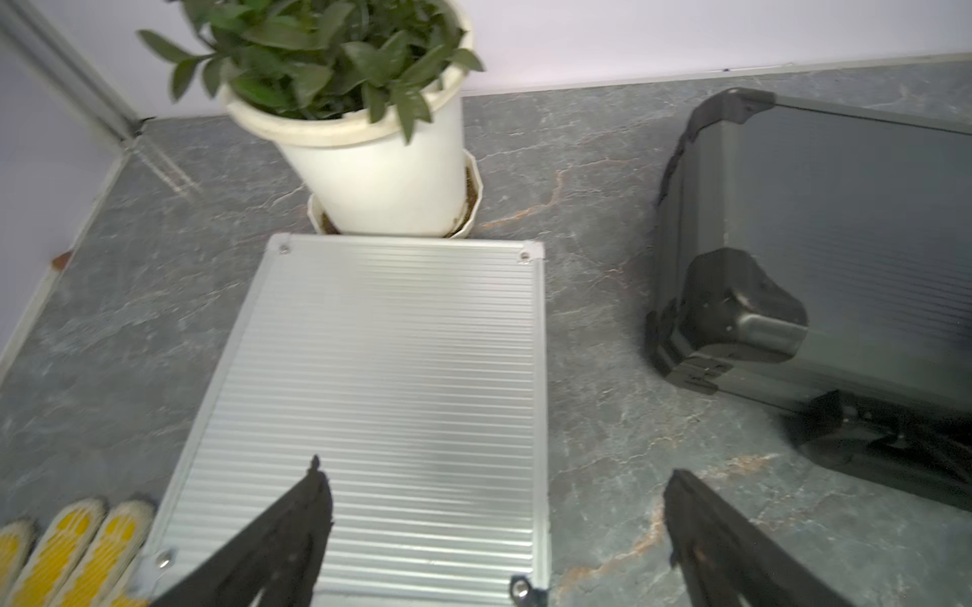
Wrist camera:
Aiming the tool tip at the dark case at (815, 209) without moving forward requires 0.195 m right and 0.041 m up.
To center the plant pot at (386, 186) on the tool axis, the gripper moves 0.073 m left and 0.046 m up.
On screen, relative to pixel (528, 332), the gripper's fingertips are lower.
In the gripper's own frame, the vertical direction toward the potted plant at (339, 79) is up.
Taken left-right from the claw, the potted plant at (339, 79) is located 0.080 m left.
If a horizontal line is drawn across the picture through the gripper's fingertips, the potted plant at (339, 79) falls above it.
